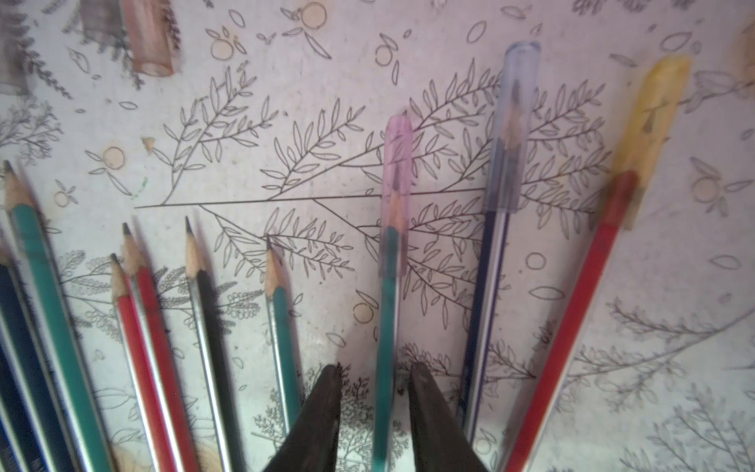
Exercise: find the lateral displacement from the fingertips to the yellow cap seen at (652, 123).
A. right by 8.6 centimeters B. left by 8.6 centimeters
A
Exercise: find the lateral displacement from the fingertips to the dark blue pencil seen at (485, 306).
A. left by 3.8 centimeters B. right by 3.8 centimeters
B
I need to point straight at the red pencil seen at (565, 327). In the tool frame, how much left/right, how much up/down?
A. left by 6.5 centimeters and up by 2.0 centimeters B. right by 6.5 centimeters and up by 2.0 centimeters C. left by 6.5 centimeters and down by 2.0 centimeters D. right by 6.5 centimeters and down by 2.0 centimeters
B
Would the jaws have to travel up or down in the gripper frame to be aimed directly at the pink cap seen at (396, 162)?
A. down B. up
B
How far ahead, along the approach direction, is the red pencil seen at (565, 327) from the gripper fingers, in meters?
0.006 meters.
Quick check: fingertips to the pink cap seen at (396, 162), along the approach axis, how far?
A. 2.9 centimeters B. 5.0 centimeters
A
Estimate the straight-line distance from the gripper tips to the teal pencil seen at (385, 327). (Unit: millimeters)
20 millimeters.
